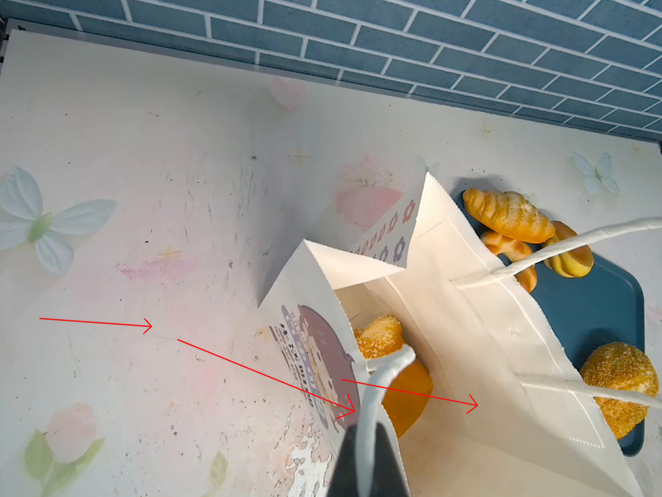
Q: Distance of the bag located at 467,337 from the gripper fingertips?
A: 0.200 m
